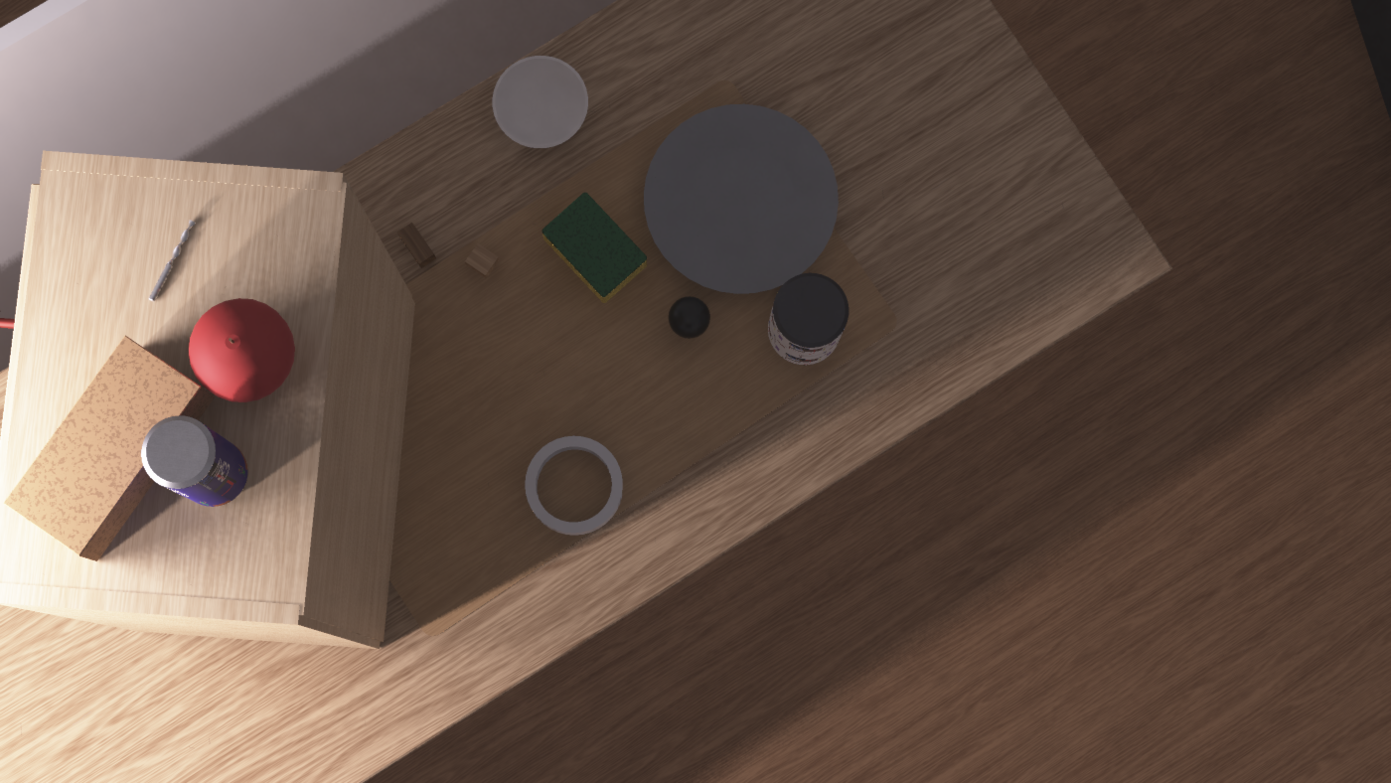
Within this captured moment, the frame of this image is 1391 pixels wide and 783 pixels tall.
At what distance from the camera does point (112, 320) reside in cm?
171.7

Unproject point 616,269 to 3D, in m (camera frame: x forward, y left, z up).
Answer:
(2.197, 0.080, 0.123)

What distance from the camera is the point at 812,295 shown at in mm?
2122

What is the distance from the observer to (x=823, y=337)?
211.6 centimetres

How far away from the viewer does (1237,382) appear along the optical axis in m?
3.022

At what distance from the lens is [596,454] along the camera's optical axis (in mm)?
2186

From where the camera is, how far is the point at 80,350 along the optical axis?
1713mm

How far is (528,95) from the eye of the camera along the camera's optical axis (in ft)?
7.417

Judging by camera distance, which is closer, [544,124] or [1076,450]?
[544,124]

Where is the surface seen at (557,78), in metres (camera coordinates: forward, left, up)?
(2.259, 0.142, 0.324)

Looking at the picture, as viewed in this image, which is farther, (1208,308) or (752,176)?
(1208,308)

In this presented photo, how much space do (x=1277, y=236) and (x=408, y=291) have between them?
1.402m

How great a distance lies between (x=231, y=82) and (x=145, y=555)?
948 mm

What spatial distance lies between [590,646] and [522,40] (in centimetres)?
82.6

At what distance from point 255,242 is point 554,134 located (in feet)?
1.903

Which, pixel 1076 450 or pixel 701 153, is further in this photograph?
pixel 1076 450

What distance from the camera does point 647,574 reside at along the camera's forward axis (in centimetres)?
219.0
